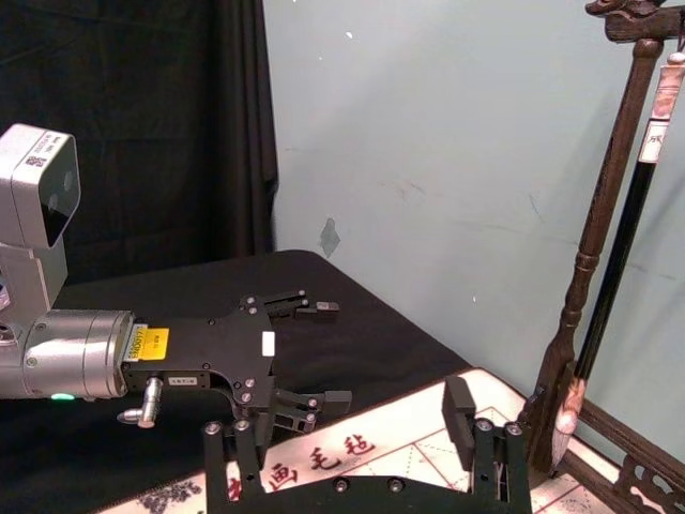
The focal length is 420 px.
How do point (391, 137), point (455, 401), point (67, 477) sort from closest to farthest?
point (455, 401) < point (67, 477) < point (391, 137)

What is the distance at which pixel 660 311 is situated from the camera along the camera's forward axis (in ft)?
1.034

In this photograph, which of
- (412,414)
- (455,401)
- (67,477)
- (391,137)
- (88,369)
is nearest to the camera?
(455,401)

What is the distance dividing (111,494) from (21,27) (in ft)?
2.292

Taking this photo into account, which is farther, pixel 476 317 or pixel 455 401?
pixel 476 317

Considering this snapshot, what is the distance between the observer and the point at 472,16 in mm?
416

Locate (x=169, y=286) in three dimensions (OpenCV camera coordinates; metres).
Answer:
(-0.266, 0.046, 0.655)

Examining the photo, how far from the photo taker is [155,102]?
79.2 cm

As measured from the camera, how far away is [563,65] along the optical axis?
13.71 inches

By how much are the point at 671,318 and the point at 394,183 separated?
342 millimetres

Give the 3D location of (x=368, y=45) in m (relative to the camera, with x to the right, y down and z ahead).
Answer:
(0.038, -0.283, 0.562)

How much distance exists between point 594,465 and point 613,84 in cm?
32.0

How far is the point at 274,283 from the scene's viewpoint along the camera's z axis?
2.205 feet

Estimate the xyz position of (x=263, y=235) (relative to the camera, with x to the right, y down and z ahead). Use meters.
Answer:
(-0.171, -0.049, 0.947)

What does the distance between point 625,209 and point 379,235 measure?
41.2 cm

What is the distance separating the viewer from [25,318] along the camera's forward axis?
8.72 inches

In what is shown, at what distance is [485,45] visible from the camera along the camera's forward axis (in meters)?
0.409

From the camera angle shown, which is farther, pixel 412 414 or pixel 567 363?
pixel 412 414

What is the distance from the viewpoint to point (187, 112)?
2.735ft

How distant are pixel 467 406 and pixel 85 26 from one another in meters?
0.835

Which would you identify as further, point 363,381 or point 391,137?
point 391,137

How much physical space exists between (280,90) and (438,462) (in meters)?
0.706

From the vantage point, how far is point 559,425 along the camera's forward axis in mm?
271
